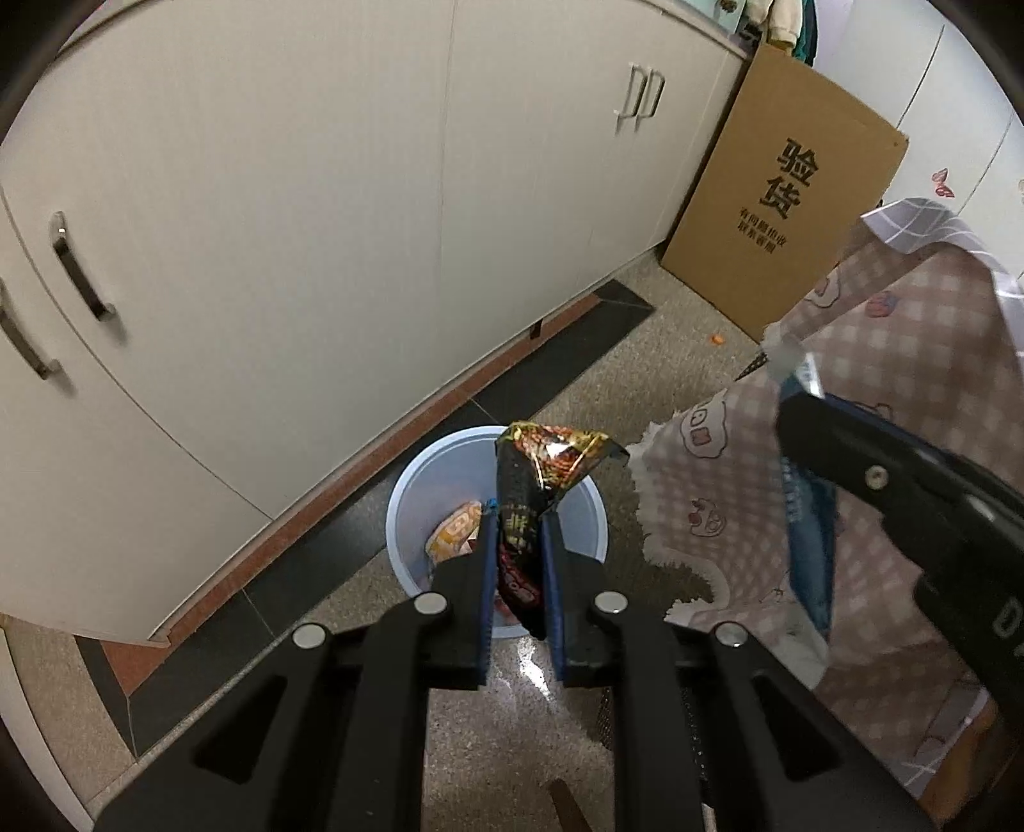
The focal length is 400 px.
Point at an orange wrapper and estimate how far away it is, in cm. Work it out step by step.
Pixel: (456, 530)
Edge pixels: (429, 557), (481, 513)
Size in the image = sqrt((481 - 429)^2 + (557 - 513)^2) = 68 px
True size: about 10.9 cm
Depth = focal length * true size / size in the image = 400 * 10.9 / 68 = 64.1 cm
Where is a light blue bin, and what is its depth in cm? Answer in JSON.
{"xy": [409, 506], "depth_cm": 46.0}
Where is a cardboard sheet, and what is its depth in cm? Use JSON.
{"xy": [780, 192], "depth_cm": 70.4}
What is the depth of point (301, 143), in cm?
21.3
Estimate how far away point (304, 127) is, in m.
0.20
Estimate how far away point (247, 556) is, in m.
0.56
